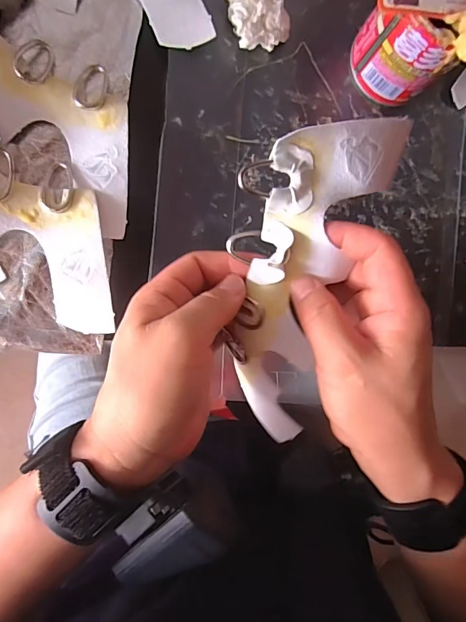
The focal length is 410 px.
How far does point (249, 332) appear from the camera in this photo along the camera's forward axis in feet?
0.767

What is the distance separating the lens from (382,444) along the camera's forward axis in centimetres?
18.9

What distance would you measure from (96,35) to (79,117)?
0.199 ft

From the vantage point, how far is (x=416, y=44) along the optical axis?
258 mm

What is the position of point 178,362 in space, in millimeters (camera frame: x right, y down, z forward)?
(-23, 23, 172)

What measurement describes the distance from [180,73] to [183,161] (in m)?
0.058

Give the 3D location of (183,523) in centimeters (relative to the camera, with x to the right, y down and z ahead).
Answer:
(-2.3, 9.7, 18.0)

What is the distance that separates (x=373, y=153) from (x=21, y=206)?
0.213 metres

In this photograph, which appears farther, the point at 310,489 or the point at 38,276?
the point at 38,276

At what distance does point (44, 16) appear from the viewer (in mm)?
274

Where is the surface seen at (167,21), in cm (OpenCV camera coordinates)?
(-4.3, -18.8, 27.3)

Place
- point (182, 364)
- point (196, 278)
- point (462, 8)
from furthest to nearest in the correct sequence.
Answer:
point (462, 8)
point (196, 278)
point (182, 364)

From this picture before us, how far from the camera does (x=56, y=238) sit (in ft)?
0.851

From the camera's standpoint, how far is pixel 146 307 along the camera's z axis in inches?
7.50

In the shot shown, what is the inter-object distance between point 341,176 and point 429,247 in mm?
134

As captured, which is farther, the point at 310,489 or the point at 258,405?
the point at 258,405

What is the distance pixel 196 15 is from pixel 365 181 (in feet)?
0.542

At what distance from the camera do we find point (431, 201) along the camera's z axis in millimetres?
319

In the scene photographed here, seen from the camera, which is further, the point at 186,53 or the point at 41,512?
the point at 186,53

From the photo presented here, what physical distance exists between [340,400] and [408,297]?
58 millimetres

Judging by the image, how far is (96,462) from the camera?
171 millimetres

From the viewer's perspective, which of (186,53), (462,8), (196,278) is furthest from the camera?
(186,53)

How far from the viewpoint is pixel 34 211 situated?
26.0cm
